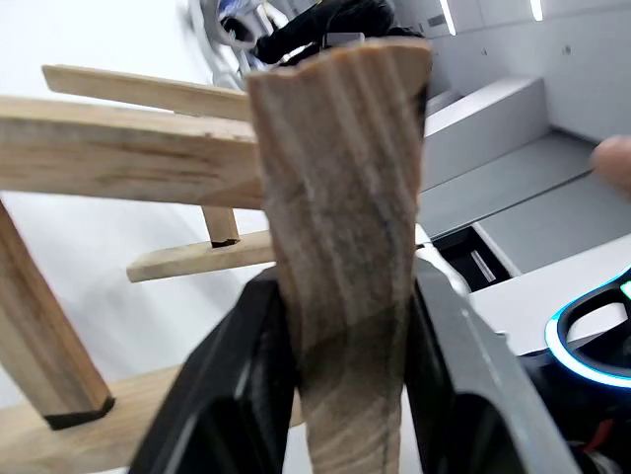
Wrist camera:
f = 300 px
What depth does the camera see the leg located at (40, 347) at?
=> 8.8 centimetres
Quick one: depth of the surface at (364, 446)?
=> 8.2 centimetres
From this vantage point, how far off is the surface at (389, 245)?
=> 6.3 centimetres
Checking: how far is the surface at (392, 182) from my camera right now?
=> 6.1 centimetres
